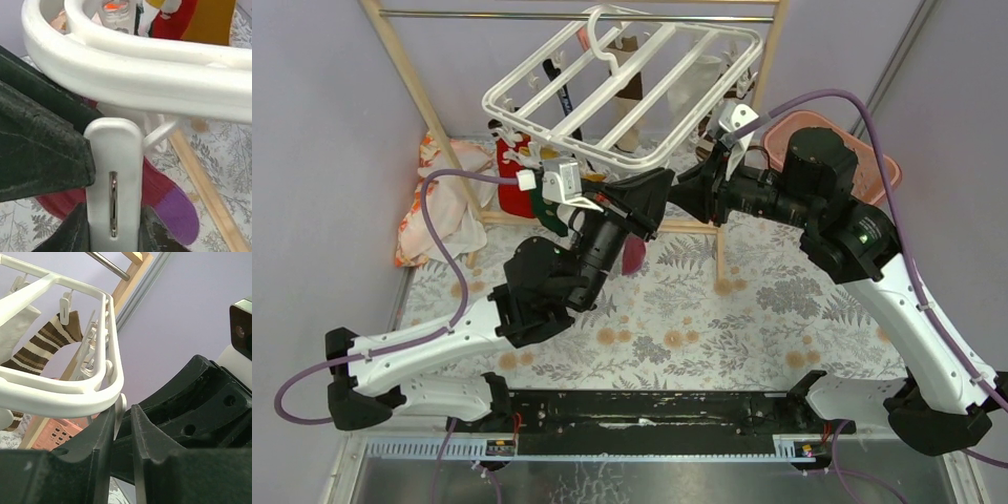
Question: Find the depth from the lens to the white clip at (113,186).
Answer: About 4.6 in.

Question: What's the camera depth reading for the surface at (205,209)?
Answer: About 24.9 in.

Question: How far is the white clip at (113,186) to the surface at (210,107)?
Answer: About 1.3 in.

